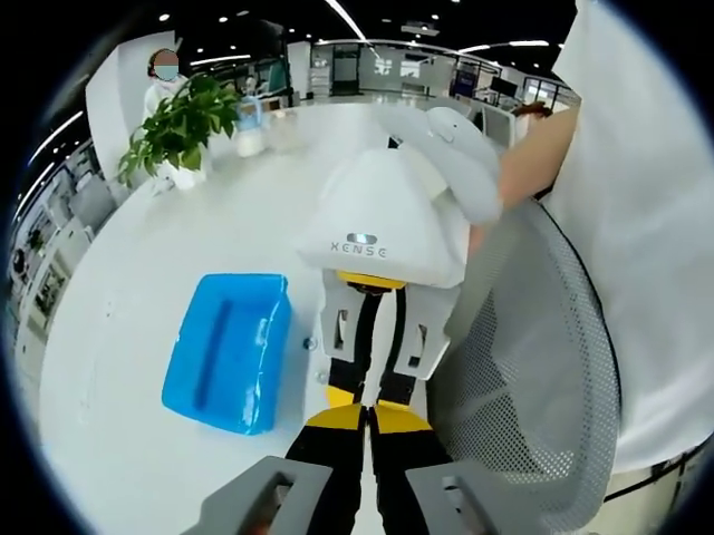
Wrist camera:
- depth at the point at 300,164: 539 mm.
- farthest of the point at 559,205 and the point at 229,414: The point at 229,414.
- the point at 561,329 distance from viewpoint: 165 mm.
- the point at 309,110 distance to camera: 1068 mm.
